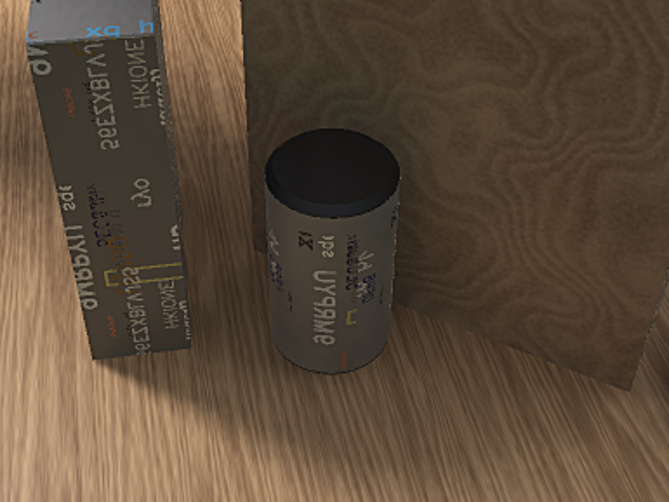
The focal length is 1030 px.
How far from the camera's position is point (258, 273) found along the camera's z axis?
615 mm

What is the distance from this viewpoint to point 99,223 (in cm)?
49.8

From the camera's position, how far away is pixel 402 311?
59.5 cm

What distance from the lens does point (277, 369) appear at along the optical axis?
56.4 cm

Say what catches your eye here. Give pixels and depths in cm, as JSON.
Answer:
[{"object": "can", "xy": [331, 247], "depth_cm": 49.1}]

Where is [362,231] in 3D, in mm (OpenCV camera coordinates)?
(13, -9, 488)

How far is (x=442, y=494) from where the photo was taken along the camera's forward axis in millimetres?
511

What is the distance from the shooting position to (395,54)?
1.587ft

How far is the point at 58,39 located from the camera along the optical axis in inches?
16.75

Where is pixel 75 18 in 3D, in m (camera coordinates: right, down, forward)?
(-0.112, -0.100, 0.437)

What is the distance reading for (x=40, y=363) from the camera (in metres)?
0.565
